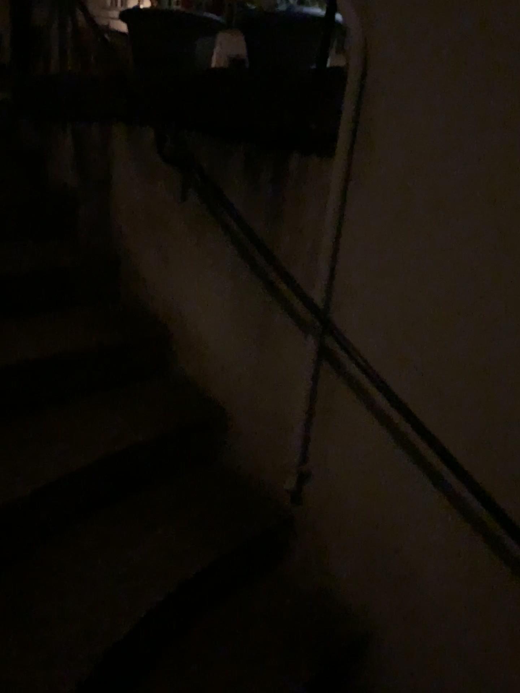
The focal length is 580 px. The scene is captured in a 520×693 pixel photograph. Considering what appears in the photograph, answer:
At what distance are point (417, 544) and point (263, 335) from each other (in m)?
0.69

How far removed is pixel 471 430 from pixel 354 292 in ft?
1.36

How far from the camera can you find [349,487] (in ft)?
5.02

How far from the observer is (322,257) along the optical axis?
146cm

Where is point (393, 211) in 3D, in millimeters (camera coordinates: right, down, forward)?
(297, -284, 1296)

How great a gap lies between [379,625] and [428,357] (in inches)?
29.4

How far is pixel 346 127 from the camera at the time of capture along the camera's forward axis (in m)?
1.34

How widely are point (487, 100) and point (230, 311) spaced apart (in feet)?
3.03

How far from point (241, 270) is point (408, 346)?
1.93ft

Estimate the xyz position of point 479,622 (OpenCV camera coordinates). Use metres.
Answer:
(0.49, 0.63, 1.30)

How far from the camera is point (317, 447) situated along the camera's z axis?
1.59 meters

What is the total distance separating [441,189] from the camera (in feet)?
3.95

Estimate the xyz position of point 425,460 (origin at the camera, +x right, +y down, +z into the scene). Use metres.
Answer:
(0.38, 0.28, 1.33)

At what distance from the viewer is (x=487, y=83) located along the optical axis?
3.61 ft

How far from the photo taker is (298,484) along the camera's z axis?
5.49ft

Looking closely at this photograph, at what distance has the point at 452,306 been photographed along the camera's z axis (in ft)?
4.02

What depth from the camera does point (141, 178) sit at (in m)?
2.00
